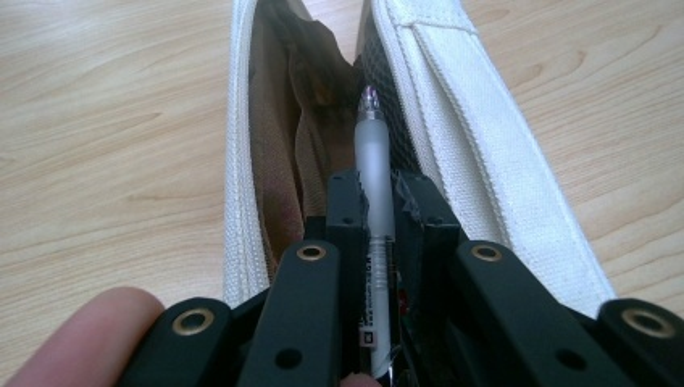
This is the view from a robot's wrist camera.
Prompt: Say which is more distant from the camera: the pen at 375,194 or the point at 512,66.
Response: the point at 512,66

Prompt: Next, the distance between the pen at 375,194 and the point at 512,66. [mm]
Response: 195 mm

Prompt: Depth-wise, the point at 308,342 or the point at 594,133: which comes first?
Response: the point at 308,342

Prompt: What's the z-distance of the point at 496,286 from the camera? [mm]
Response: 64 mm

